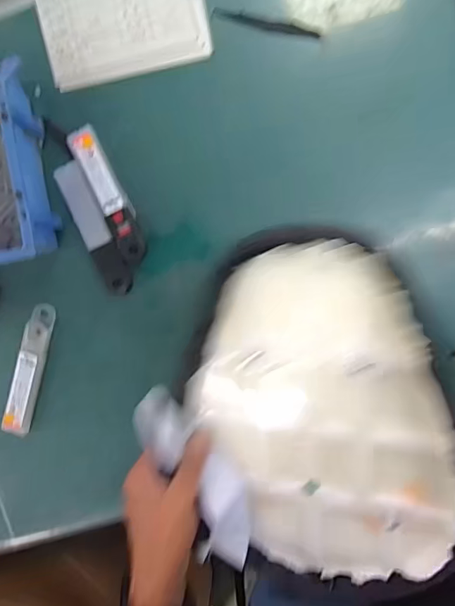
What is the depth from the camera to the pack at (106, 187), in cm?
42.7
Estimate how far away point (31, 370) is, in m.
0.441
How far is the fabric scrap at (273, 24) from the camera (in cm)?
42.0
